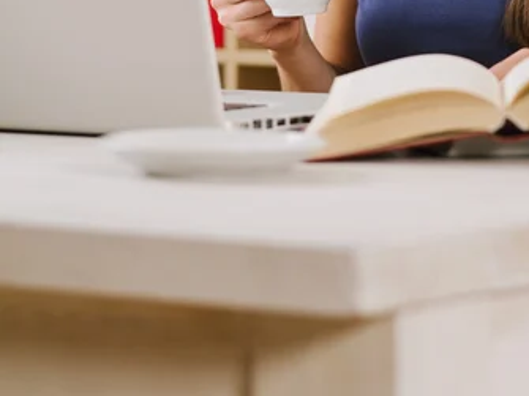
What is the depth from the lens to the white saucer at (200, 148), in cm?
151.3
